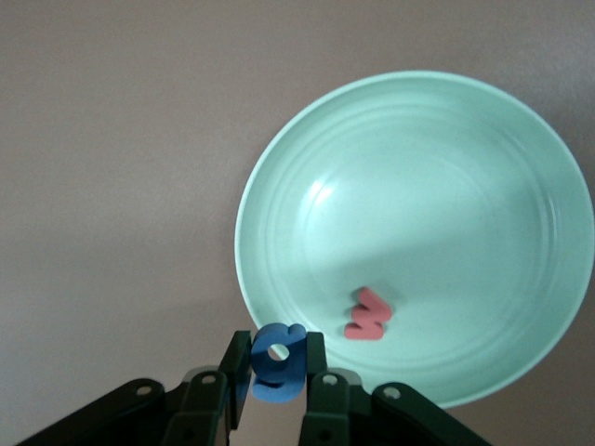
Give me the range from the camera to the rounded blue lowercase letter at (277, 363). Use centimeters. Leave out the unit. 14.7
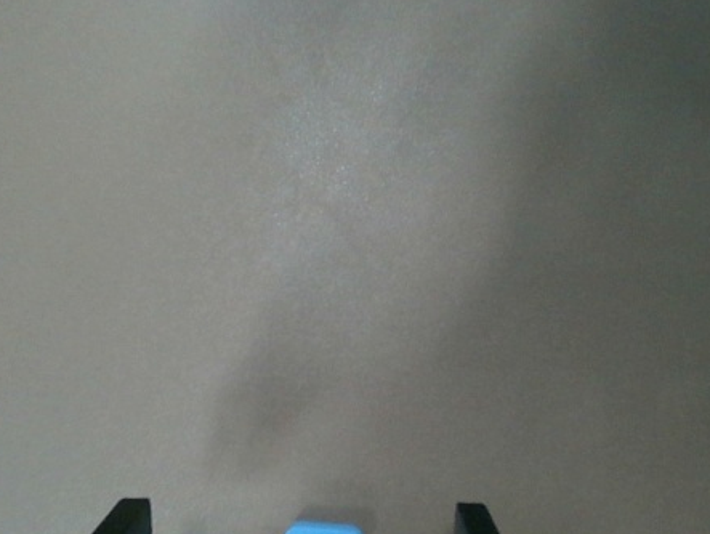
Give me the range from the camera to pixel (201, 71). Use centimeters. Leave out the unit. 21.1
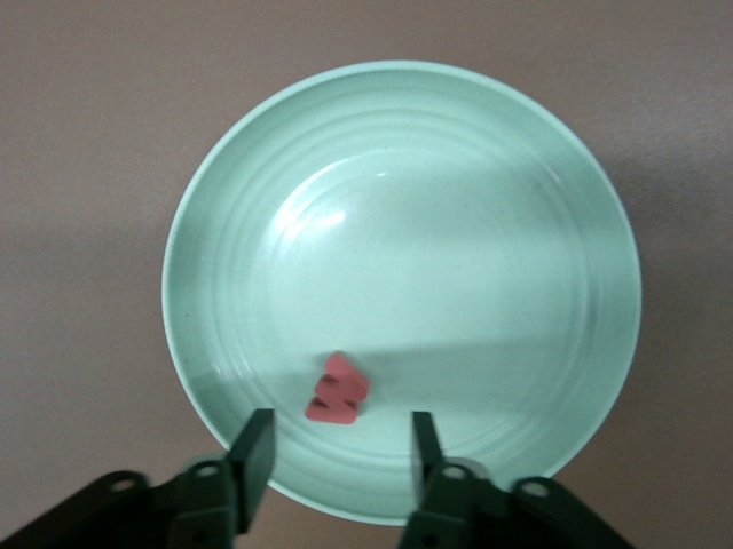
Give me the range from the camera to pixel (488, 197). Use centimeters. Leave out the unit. 19.2
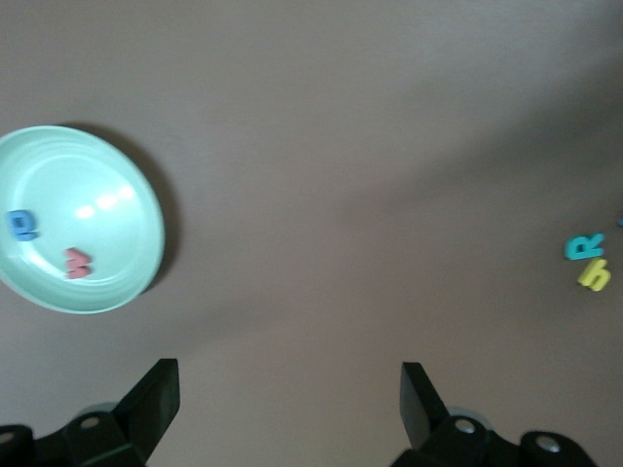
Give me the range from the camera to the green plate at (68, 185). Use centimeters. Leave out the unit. 39.3
